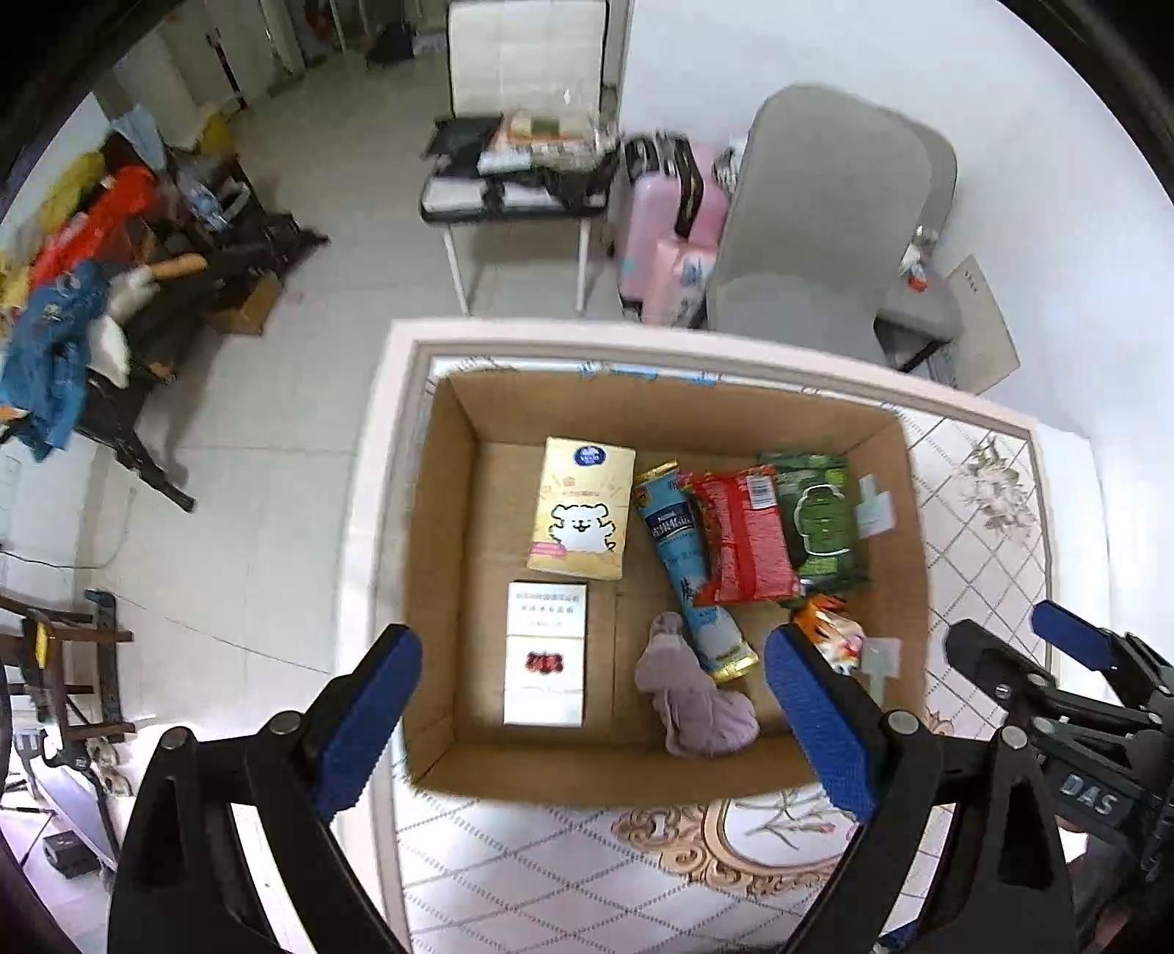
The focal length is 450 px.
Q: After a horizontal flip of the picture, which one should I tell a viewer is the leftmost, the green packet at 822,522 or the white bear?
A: the green packet
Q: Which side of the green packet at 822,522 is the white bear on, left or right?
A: left
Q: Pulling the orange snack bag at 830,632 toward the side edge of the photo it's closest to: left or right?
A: right
